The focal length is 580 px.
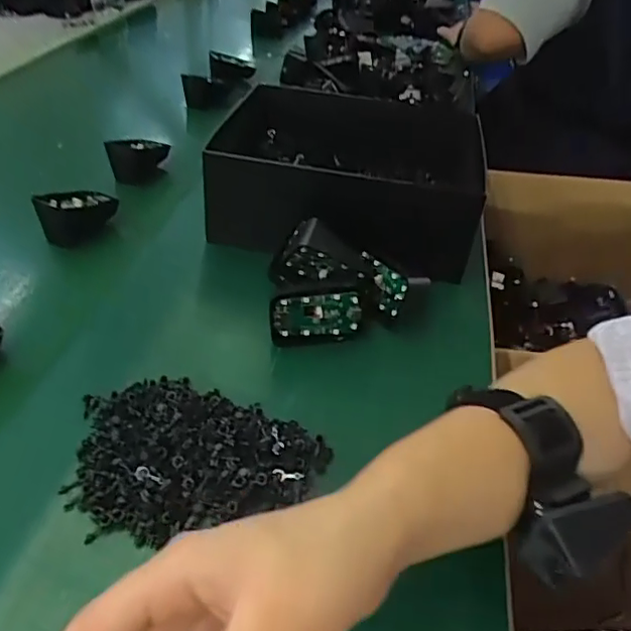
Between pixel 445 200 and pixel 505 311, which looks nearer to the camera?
pixel 445 200

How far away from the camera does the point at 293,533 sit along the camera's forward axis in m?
0.209

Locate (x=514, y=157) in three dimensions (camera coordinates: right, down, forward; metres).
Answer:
(0.344, -0.273, 1.009)

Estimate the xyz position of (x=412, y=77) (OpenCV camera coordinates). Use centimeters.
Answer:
(12.5, -30.7, 75.1)

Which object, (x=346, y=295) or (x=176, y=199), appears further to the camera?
(x=176, y=199)

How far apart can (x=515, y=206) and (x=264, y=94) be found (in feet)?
1.493

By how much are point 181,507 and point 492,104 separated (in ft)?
2.571

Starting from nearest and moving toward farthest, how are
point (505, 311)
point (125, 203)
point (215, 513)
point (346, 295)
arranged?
point (215, 513) < point (346, 295) < point (125, 203) < point (505, 311)

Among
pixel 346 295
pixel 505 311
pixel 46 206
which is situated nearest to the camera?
pixel 346 295

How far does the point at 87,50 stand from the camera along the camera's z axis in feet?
3.365

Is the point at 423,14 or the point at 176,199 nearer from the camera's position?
the point at 176,199

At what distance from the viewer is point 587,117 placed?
0.974 m

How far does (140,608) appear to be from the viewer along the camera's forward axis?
0.201 metres

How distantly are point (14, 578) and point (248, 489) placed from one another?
0.394ft

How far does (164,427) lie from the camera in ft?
1.133

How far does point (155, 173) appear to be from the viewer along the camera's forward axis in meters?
0.617

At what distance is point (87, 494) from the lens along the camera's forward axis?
0.316 metres

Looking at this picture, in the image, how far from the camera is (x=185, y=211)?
646 millimetres

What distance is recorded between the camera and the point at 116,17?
1.040 m

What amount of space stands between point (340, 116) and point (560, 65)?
1.371 ft

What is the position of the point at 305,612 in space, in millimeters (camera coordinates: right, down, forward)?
(-3, 100, 197)

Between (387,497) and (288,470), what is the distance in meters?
0.113

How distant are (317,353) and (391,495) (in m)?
0.205
